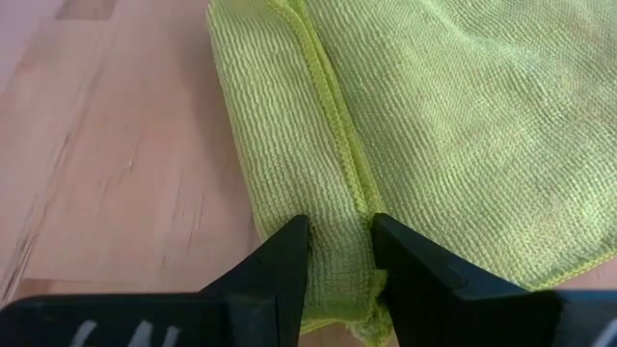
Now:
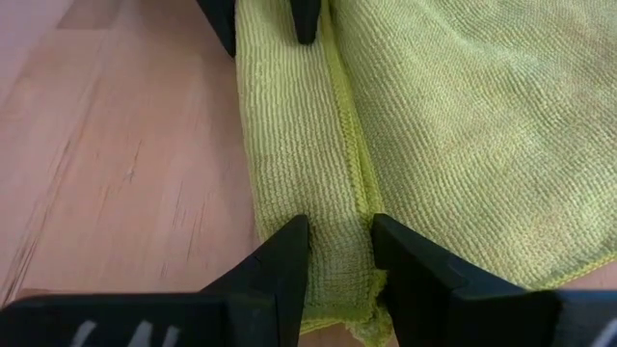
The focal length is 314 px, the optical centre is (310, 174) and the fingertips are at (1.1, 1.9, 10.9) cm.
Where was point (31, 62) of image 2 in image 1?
[29, 52]
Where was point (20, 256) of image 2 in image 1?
[20, 249]
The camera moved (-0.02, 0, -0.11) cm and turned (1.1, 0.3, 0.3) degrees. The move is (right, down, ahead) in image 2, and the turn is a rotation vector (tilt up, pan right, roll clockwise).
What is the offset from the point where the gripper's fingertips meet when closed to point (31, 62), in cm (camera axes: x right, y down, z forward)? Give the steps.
Match in image 1: (29, 52)
Lens distortion: small
Without the rotation = (29, 52) rotated by (-1.1, -0.3, -0.3) degrees = (27, 60)
Parallax in x = 27 - 31 = -4 px, too small to triangulate
Depth by eye ≈ 14.1 cm
Right of the camera ≈ -12.7 cm
Down from the camera ≈ -5.1 cm
From the fingertips = (right, down, depth) - fingertips = (-12.7, -5.1, 14.1) - (1.1, 1.9, 10.9) = (-13.8, -7.0, 3.2) cm
If I closed now, would that point be between the fingertips? no
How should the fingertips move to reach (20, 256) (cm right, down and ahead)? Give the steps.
Match in image 1: (20, 249)
Lens distortion: small
Without the rotation = (20, 249) rotated by (-1.1, -0.3, -0.3) degrees = (16, 257)
Parallax in x = 16 - 20 = -4 px, too small to triangulate
Depth by eye ≈ 10.8 cm
Right of the camera = (x - centre x) * depth / focal length = (20 - 310) * 10.8 / 314 = -10.0 cm
Down from the camera = (y - centre y) * depth / focal length = (256 - 174) * 10.8 / 314 = 2.8 cm
From the fingertips = (right, down, depth) - fingertips = (-10.0, 2.8, 10.8) - (1.1, 1.9, 10.9) = (-11.1, 0.9, -0.1) cm
If I closed now, would that point be between the fingertips? no
